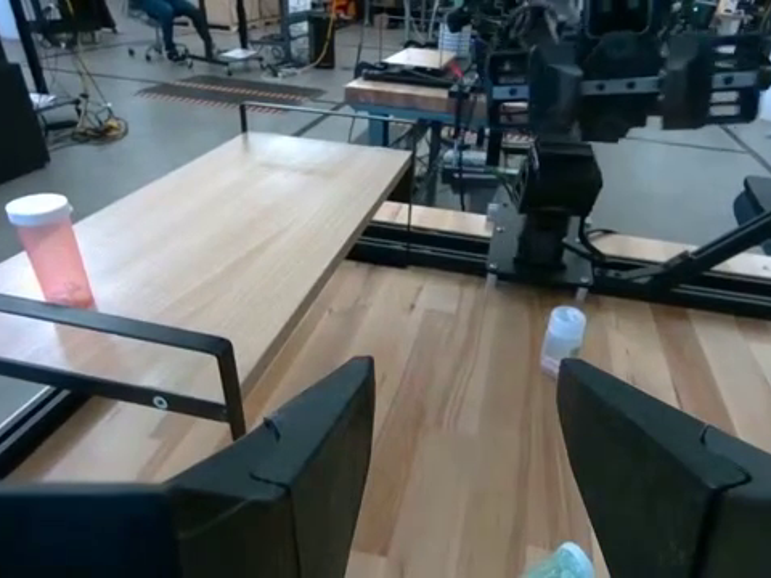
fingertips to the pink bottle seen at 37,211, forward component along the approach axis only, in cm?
Roughly 15.7 centimetres ahead of the tips.
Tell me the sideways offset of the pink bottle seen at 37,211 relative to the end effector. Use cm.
About 20.5 centimetres to the left, I think.
